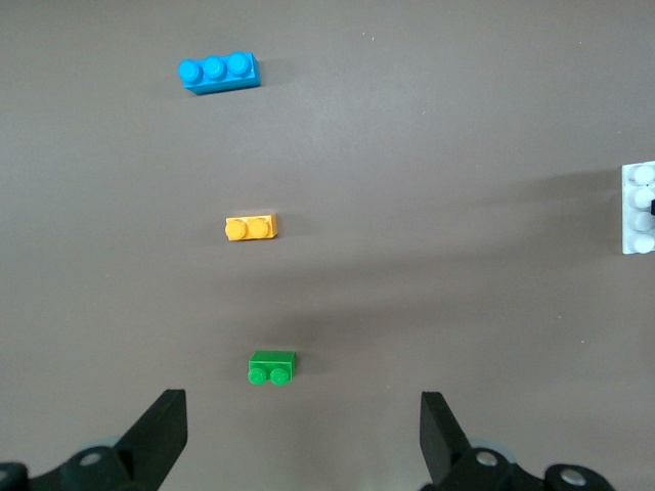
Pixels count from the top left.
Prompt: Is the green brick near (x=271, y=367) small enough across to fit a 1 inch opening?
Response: Nope

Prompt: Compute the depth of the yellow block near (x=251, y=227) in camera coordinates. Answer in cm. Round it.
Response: 54 centimeters from the camera.

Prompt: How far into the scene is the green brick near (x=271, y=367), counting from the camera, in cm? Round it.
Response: Around 58 centimeters.

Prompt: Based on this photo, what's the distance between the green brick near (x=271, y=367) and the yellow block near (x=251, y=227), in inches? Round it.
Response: It's about 8 inches.

